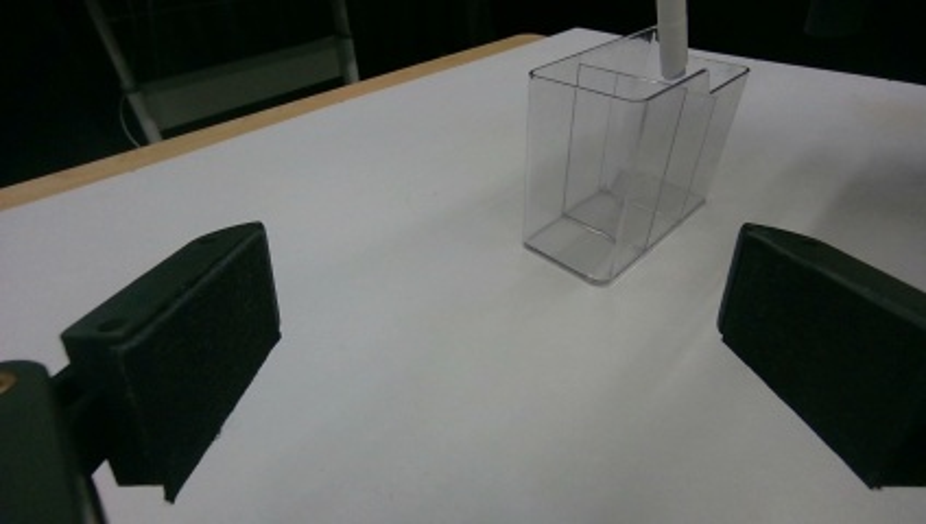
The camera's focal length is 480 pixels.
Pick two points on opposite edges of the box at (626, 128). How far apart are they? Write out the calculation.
Physical size: about 14.9 cm
Endpoints: (523, 220), (706, 58)
Size in pixels = sqrt((706 - 523)^2 + (220 - 58)^2) = 244 px
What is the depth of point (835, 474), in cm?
17.3
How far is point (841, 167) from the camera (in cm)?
34.6
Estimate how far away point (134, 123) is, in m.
1.572
